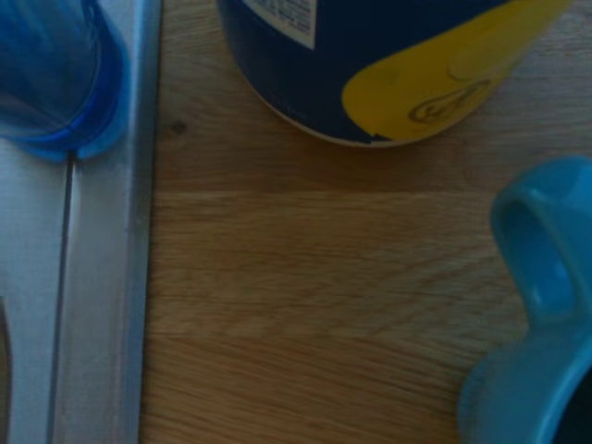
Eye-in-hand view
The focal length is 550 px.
larger camera distance the point at (339, 94) or the point at (87, 82) - the point at (87, 82)
the point at (56, 265) camera range - 0.197 m
the point at (112, 351) / the point at (146, 309) distance - 0.018 m
